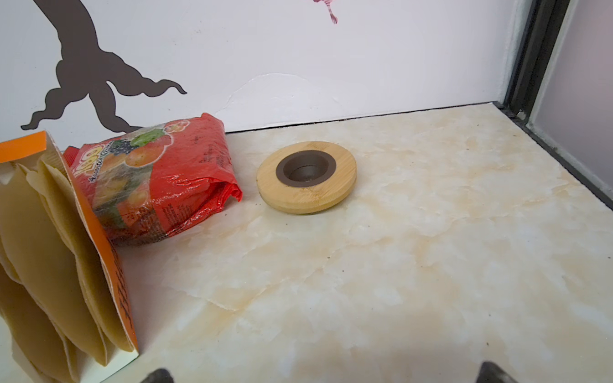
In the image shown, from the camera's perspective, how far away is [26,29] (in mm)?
430

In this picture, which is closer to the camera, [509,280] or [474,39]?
[509,280]

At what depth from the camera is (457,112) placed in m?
0.413

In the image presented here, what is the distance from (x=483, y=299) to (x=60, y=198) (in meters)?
0.286

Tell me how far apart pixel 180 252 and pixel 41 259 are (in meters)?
0.099

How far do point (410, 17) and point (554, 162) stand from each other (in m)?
0.252

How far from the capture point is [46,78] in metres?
0.462

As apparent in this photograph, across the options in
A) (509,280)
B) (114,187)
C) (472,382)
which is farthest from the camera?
(114,187)

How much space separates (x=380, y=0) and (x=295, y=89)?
0.157 metres

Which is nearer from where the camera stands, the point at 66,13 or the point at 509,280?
the point at 509,280

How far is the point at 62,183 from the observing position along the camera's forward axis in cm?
20.8

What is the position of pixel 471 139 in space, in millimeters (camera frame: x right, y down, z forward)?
(198, -57, 357)

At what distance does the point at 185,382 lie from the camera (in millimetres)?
191

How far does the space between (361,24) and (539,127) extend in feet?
0.924

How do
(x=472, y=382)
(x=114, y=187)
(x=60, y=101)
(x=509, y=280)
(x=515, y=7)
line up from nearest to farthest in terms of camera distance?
(x=472, y=382), (x=509, y=280), (x=114, y=187), (x=515, y=7), (x=60, y=101)

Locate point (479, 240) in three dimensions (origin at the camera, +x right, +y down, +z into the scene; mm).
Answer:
(143, 38, 242)

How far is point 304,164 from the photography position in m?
0.325

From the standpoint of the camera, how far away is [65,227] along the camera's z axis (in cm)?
19.5

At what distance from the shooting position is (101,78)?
0.461 metres

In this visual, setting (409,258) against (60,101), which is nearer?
(409,258)

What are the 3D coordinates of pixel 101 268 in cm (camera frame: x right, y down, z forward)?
(-13.2, 4.8, 20.6)

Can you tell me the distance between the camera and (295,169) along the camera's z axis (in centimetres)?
32.3

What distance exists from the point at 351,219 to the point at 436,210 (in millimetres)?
78
